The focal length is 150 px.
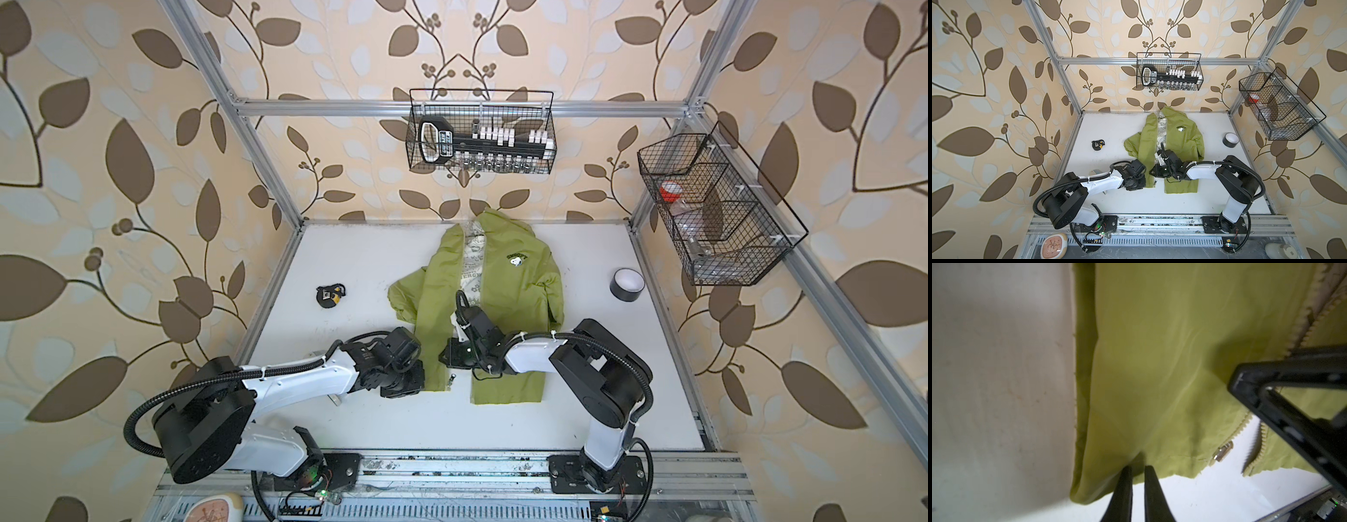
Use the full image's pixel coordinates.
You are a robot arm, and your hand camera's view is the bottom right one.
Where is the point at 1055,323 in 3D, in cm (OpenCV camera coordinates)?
(-3.6, -2.8, 6.1)

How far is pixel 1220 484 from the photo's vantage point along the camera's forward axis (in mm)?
144

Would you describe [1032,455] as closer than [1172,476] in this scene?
Yes

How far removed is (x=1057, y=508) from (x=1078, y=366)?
0.083 metres

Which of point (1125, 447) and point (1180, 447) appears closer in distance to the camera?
point (1125, 447)

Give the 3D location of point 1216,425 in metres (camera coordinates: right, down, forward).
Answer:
(0.060, 0.024, 0.112)

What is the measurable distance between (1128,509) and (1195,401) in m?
0.071

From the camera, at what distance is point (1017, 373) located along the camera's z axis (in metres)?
0.062

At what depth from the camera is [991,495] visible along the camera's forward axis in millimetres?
73

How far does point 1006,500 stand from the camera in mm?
77

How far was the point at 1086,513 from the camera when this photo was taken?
9.7 cm

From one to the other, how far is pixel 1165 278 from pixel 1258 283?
0.060 metres

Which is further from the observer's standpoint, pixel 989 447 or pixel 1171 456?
pixel 1171 456

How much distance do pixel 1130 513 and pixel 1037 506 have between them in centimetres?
5.5

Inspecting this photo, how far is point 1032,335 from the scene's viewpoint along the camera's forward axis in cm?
6.0

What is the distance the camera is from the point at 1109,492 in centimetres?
9.5

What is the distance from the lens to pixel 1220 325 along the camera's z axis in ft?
0.263
